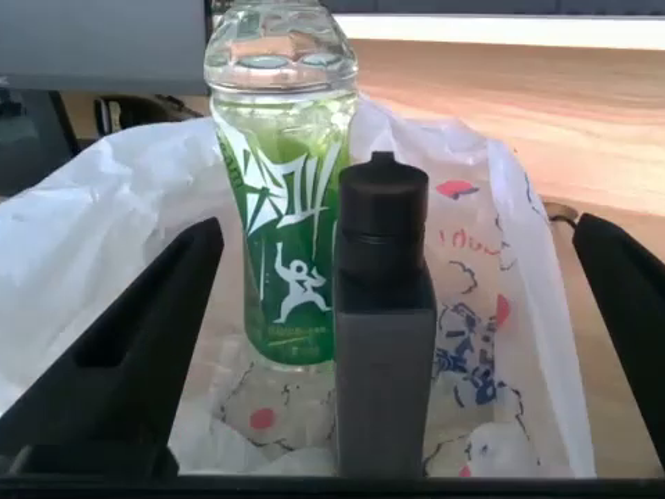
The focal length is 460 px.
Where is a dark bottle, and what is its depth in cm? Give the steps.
Position in the image: (384, 290)
Edges: (335, 316), (435, 316)
Span in pixels = 435 - 335 = 100 px
Actual span ≈ 3.4 cm
Depth = focal length * actual span / span in pixels = 460 * 3.4 / 100 = 15.6 cm
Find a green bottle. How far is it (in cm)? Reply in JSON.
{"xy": [279, 63], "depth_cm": 18.7}
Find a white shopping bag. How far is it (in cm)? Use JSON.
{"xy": [35, 264], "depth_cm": 17.0}
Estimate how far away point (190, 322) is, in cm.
9.9
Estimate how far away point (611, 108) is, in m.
0.448
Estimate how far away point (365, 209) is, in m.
0.160
